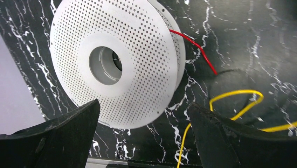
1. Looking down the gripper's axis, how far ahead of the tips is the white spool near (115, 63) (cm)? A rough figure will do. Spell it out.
thirteen centimetres
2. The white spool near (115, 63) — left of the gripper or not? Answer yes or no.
yes
